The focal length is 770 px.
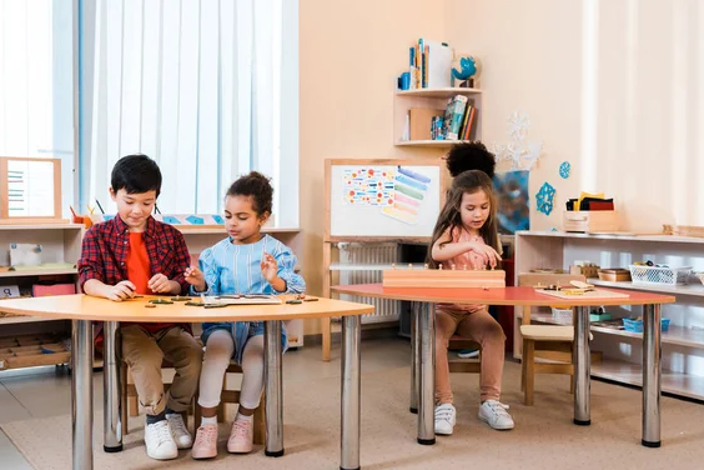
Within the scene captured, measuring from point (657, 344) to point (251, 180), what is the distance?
1.63 m

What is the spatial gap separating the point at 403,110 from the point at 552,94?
115cm

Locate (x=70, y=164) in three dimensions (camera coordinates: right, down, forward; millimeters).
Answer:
(-1659, -416, 4496)

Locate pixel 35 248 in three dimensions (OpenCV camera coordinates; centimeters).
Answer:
(-176, 7, 425)

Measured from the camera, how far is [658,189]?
13.7 ft

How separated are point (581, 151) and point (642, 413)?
1.91 meters

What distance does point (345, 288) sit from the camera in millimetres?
3064

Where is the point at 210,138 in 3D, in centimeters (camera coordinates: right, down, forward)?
(-92, -63, 494)

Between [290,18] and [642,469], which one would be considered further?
[290,18]

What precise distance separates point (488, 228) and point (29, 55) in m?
2.78

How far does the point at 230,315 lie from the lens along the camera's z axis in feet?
7.28

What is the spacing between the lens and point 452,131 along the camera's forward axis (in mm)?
5337

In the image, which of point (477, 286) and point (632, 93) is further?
point (632, 93)

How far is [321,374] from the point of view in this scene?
13.9 feet

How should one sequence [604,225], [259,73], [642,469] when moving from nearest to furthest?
1. [642,469]
2. [604,225]
3. [259,73]

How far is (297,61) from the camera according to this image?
5119 millimetres

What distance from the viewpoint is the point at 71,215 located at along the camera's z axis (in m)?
4.36

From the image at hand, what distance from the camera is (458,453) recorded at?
2.78 meters

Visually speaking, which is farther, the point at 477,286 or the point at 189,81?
the point at 189,81

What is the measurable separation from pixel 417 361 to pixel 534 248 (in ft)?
5.92

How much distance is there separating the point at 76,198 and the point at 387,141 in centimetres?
217

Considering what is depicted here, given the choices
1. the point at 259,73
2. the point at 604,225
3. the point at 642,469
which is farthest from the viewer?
the point at 259,73

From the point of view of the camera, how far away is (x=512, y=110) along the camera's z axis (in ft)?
16.7
